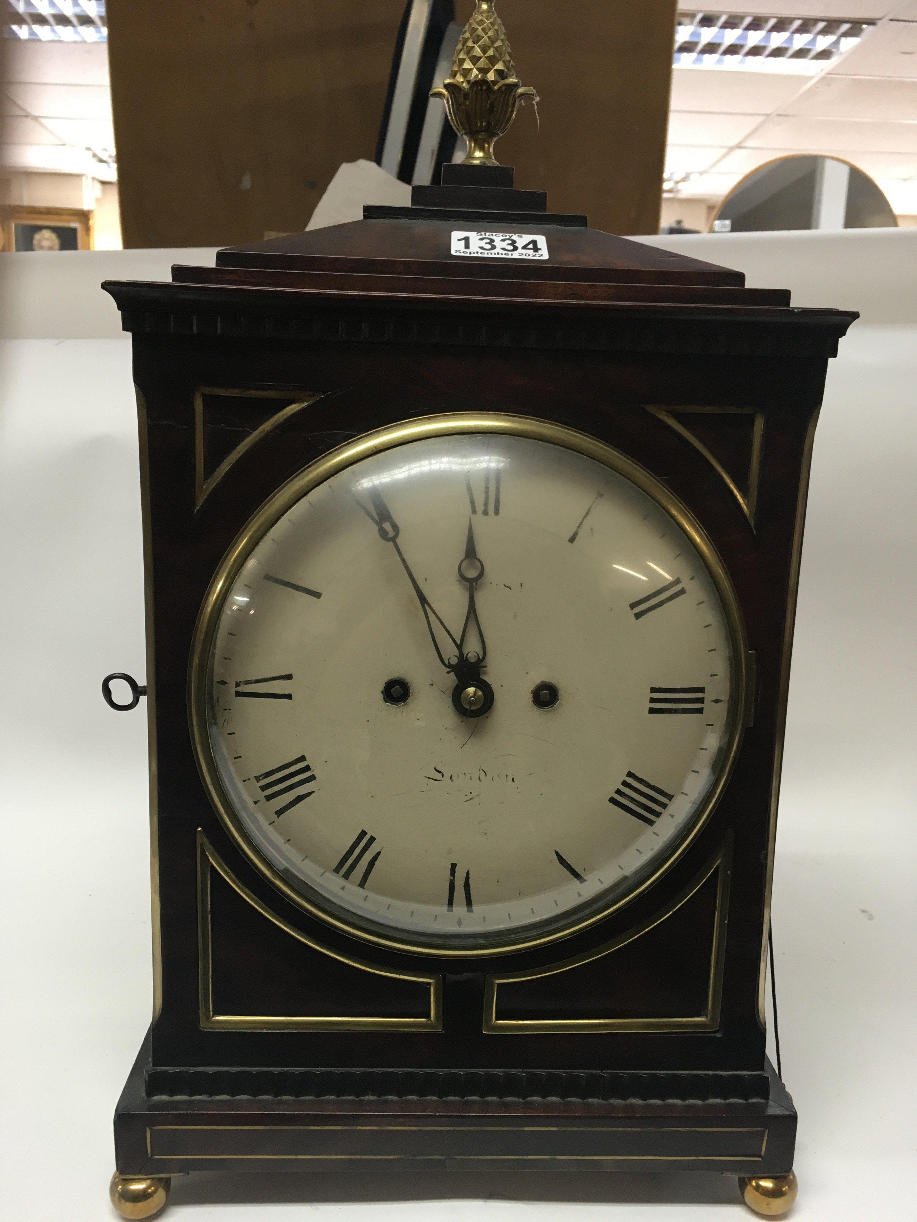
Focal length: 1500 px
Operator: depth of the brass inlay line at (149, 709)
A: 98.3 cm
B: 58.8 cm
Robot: B
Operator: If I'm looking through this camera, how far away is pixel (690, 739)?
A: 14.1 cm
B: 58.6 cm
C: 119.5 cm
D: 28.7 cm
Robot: B
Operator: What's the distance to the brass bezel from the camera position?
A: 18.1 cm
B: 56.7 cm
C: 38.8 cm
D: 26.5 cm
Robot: B
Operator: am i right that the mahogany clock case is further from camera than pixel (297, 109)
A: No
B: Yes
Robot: A
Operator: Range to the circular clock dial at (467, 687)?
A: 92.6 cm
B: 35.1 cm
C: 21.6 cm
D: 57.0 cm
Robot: D
